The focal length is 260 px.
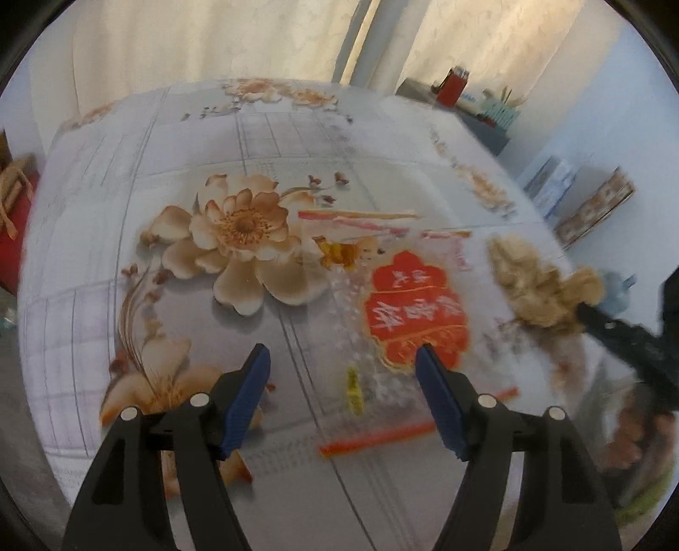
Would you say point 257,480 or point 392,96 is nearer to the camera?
point 257,480

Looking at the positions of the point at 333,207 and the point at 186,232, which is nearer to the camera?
the point at 186,232

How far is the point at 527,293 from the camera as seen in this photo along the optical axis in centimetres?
19.7

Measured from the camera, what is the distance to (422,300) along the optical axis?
17.2 cm

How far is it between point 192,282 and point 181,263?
0.016m

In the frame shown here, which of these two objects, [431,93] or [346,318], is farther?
[431,93]

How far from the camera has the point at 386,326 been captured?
15.4 centimetres

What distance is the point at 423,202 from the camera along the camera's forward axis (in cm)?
23.0

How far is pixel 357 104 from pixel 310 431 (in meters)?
0.389

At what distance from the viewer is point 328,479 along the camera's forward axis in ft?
0.336

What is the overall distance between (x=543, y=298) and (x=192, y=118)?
41.3 cm

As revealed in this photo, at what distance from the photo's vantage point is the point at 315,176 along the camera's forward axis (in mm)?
206

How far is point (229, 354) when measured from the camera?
12.1cm

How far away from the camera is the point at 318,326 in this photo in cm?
14.2

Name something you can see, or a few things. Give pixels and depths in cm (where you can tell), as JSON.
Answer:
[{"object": "red label", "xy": [418, 316], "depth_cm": 16.5}, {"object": "clear plastic wrapper", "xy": [382, 339]}]

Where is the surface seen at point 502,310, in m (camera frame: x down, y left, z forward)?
(0.022, -0.139, 0.192)

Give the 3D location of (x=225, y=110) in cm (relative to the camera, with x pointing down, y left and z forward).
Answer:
(-20.0, 13.2, 23.1)

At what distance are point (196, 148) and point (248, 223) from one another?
112 millimetres
